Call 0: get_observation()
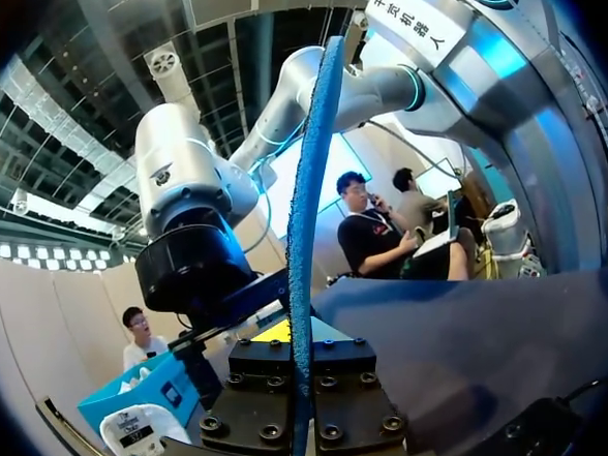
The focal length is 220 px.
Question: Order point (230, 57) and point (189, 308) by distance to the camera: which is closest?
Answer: Point (189, 308), by the look of it.

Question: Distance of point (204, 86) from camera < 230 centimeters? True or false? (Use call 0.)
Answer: false

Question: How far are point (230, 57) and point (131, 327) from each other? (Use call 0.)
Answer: About 466.5 centimeters, straight-line.

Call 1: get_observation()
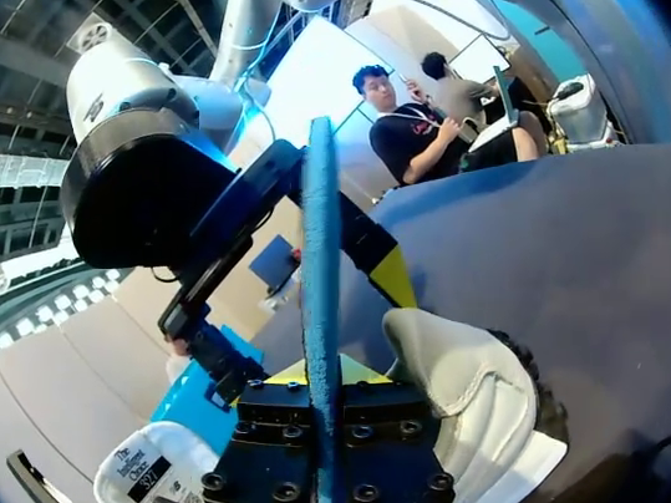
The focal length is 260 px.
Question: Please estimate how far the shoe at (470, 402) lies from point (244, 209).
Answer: The distance is about 12.5 centimeters.

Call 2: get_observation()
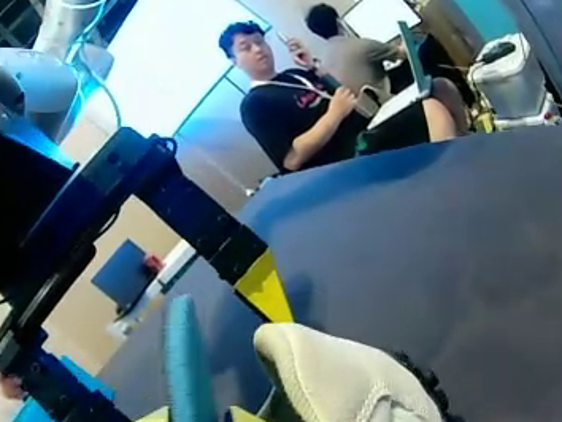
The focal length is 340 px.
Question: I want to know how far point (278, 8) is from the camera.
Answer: Estimated at 209.9 centimeters.

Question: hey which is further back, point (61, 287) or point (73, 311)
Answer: That's point (73, 311).

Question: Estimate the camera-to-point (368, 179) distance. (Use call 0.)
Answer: Its depth is about 170.0 centimeters.

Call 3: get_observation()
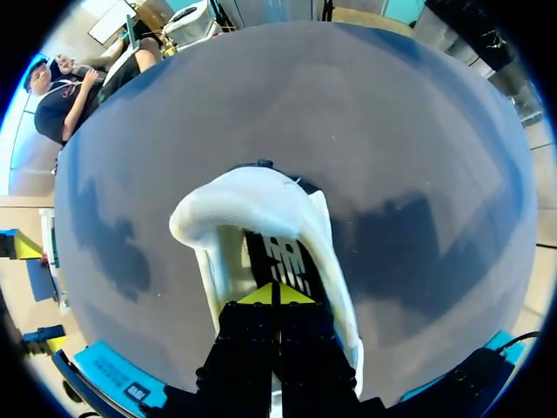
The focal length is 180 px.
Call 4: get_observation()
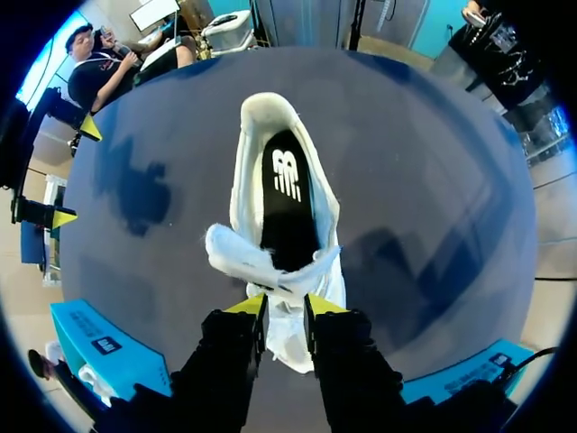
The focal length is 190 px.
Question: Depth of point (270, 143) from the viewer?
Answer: 19.8 centimeters, roughly.

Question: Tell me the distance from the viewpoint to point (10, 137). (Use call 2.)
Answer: About 7.6 centimeters from the camera.

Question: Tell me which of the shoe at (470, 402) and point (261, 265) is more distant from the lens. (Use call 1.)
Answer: That would be point (261, 265).

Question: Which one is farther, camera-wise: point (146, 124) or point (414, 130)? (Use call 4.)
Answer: Point (146, 124), by depth.

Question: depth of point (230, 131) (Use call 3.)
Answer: Point (230, 131) sits about 17.9 centimeters away.

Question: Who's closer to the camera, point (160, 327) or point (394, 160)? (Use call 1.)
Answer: Point (160, 327) is the nearer one.

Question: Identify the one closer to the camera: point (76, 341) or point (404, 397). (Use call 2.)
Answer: Point (404, 397), it seems.

